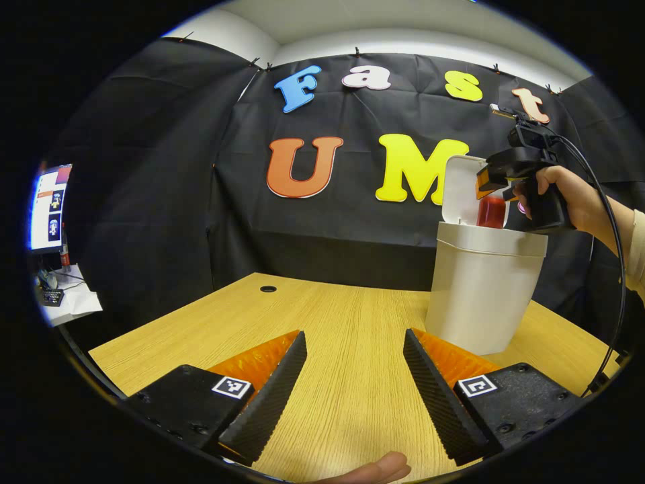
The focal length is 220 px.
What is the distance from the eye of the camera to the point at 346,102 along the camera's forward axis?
69.8cm

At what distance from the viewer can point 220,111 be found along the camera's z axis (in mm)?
705

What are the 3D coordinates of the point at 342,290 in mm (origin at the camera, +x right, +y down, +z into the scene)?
(61, 168, 645)

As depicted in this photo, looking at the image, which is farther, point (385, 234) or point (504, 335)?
point (385, 234)

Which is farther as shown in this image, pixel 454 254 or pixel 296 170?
pixel 296 170

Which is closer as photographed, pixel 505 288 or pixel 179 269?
pixel 505 288

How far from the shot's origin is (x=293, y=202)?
0.766 m

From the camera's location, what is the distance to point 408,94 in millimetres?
643

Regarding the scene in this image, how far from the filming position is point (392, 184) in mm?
687

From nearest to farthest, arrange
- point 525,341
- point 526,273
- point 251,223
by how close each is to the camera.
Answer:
point 526,273
point 525,341
point 251,223

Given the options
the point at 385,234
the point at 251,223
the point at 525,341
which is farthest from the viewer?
the point at 251,223

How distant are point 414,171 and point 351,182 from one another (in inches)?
9.04

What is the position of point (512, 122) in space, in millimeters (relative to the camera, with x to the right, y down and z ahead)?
(791, -628, 506)

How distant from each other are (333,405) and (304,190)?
723mm

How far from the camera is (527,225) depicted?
51.7cm

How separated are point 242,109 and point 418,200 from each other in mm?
892

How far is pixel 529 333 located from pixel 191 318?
2.591 feet

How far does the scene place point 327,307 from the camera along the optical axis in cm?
51.5

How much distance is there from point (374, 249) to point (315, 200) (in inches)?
11.11

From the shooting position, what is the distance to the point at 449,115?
619 millimetres

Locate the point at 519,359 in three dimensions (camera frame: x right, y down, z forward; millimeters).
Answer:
(363, 259, 214)

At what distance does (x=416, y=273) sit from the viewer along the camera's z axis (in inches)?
25.41

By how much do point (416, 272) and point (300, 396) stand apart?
56.2 centimetres
